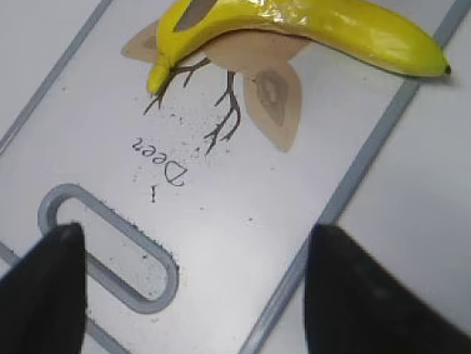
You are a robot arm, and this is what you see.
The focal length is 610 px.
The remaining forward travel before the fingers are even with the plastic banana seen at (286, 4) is 27.6 cm.
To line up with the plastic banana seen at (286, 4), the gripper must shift right.
